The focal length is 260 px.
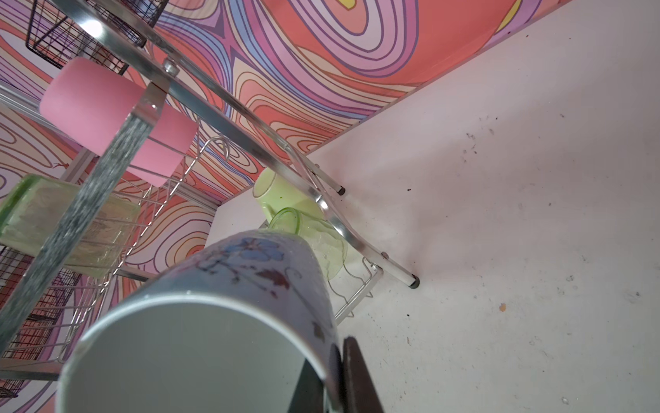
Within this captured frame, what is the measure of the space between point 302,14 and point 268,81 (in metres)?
0.151

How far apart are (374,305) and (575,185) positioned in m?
0.264

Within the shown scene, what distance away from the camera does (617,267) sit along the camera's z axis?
0.750 feet

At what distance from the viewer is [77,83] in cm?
20.9

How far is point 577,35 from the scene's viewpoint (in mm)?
342

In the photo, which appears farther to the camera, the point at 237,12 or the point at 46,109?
the point at 237,12

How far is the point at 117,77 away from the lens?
0.230m

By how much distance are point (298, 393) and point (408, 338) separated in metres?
0.289

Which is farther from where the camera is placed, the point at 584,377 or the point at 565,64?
the point at 565,64

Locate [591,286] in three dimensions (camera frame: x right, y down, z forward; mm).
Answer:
(234, 67, 234)

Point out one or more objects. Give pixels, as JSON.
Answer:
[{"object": "blue mug", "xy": [214, 346]}]

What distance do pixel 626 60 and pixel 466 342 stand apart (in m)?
0.347

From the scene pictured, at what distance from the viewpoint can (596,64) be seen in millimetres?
311

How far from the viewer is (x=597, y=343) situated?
0.714 feet

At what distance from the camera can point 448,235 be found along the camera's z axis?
34.0 centimetres

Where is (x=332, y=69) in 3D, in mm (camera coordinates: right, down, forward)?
(5, -262, 527)

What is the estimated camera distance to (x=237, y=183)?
2.846 feet

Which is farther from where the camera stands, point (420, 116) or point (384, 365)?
point (420, 116)
